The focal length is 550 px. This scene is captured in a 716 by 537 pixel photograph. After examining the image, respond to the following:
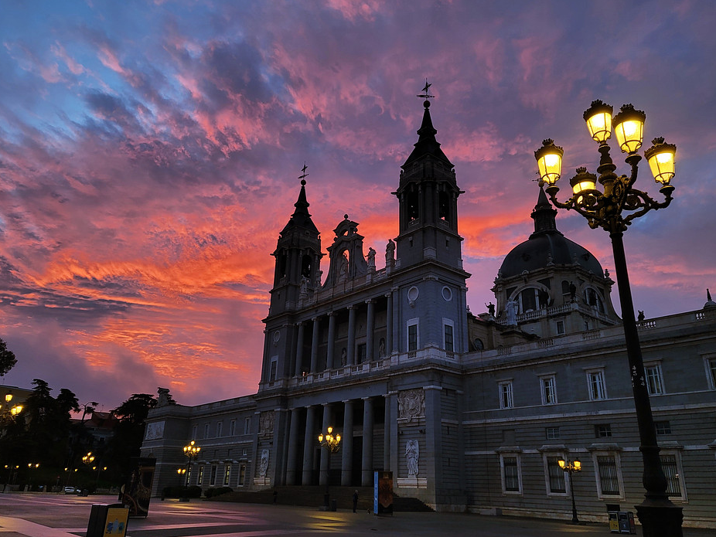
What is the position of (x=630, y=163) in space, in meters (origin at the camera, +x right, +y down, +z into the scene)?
(6.06, -2.34, 12.09)

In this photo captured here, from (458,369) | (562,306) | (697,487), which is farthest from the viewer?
(562,306)

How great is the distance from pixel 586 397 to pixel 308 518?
800 inches

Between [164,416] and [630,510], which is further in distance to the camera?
[164,416]

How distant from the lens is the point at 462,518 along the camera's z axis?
110 feet

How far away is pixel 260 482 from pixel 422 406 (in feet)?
78.5

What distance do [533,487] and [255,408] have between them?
37.6 metres

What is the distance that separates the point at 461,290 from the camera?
49808 millimetres

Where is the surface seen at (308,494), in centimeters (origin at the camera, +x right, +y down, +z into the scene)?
(-429, 1952, 4807)

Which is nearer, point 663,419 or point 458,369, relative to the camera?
point 663,419

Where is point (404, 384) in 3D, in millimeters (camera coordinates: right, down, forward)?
(3840, 9656, 45954)

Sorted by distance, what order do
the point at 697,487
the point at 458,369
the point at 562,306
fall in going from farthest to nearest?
the point at 562,306 → the point at 458,369 → the point at 697,487

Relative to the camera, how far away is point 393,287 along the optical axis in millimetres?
51053

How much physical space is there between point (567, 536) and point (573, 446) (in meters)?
16.3

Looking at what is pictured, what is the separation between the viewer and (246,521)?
80.6ft

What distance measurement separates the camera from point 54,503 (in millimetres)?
36975

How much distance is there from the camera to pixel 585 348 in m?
37.5

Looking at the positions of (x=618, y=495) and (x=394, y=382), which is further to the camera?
(x=394, y=382)

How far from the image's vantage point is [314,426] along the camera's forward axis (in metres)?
56.0

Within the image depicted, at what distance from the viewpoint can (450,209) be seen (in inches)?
2049

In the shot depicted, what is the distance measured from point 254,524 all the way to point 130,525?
488 centimetres

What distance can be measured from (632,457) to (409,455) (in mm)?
16266

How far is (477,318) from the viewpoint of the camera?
2387 inches
